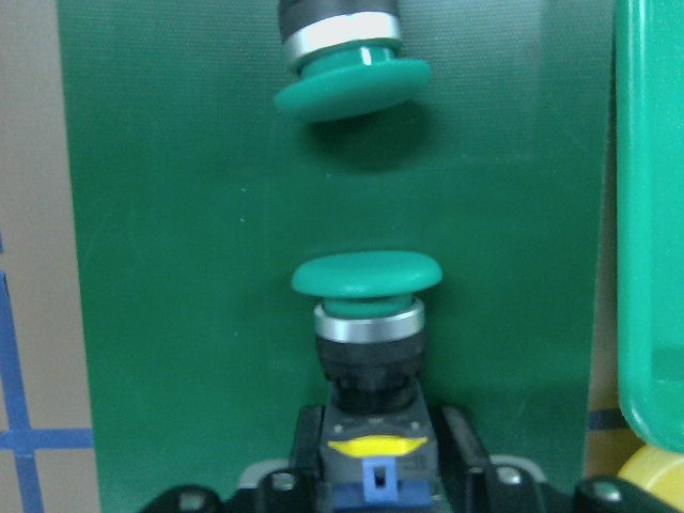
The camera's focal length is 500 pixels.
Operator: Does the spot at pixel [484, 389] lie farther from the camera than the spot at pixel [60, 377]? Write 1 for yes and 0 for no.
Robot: 0
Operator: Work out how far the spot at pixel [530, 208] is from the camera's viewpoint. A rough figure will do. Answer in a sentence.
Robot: From where the picture was taken, the spot at pixel [530, 208] is about 14 cm away.
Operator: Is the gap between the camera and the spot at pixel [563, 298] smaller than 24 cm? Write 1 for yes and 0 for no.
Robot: 1
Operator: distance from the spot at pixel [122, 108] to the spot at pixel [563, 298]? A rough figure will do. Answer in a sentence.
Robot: The direct distance between the spot at pixel [122, 108] and the spot at pixel [563, 298] works out to 13 cm.
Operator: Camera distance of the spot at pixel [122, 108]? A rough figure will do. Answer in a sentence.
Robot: The spot at pixel [122, 108] lies at roughly 14 cm from the camera.
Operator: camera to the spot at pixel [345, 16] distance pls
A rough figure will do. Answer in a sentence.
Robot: The depth of the spot at pixel [345, 16] is 12 cm.
